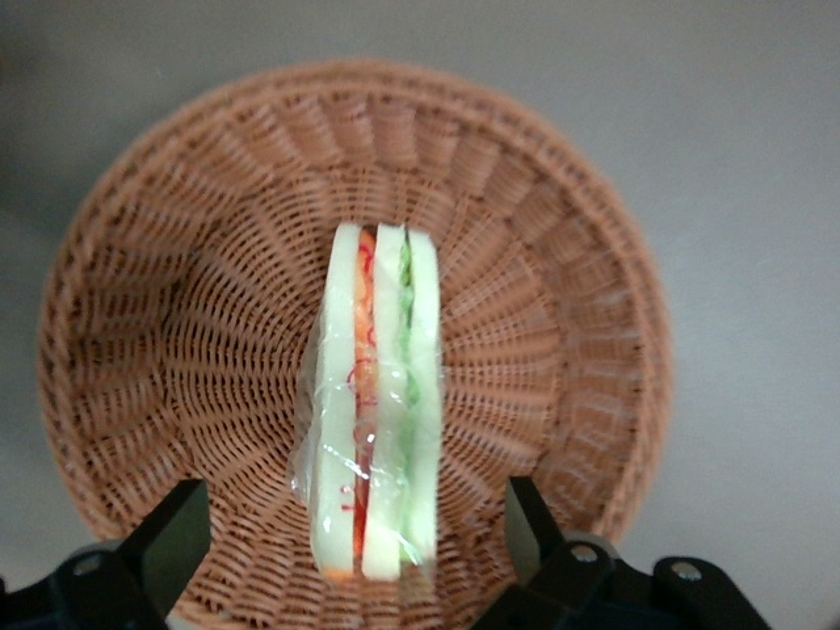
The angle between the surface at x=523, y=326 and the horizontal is 2 degrees.
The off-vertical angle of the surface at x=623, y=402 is 32 degrees.
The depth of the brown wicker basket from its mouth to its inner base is 4.6 cm.
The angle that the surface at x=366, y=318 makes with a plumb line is 59 degrees.
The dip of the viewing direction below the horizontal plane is 81 degrees.
